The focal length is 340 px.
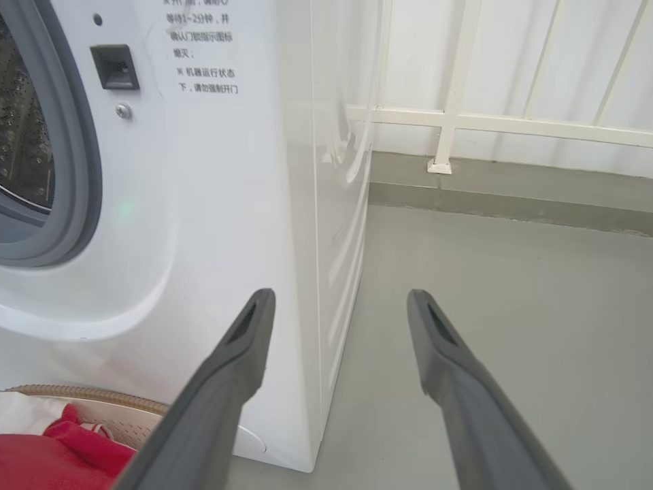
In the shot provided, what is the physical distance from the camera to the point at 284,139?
17.5 cm

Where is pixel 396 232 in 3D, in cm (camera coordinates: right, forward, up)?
(19.6, 95.3, 3.4)

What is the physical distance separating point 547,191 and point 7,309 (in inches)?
49.20

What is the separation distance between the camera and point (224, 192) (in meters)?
0.196

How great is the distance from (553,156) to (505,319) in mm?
769

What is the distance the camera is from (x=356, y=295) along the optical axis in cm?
69.4

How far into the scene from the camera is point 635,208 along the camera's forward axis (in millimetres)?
939

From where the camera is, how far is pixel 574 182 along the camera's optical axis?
3.512ft

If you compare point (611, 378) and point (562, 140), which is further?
point (562, 140)

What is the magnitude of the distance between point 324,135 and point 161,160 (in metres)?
0.108

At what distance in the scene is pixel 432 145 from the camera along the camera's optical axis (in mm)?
1164

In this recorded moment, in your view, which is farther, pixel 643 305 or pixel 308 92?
pixel 643 305

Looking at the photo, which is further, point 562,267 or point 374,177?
point 374,177

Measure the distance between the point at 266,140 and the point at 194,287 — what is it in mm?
132

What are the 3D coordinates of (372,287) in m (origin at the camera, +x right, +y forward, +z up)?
(0.101, 0.754, -0.098)

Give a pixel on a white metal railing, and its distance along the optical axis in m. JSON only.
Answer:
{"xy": [454, 82], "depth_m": 0.961}

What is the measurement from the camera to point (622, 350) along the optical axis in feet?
2.029

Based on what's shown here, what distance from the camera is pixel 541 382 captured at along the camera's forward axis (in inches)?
22.05
